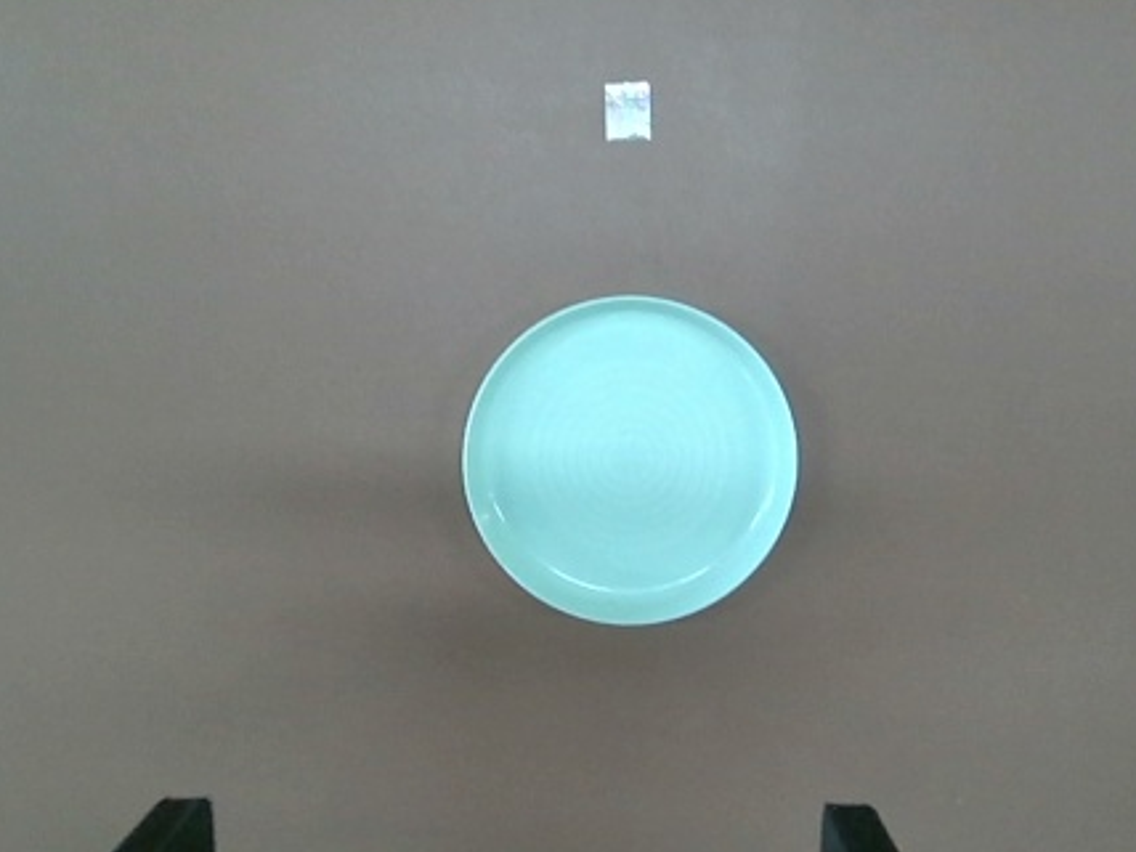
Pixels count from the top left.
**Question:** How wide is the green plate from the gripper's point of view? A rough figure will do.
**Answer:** The green plate: about 186 millimetres.

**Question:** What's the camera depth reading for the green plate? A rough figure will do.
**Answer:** The camera is 583 millimetres from the green plate.

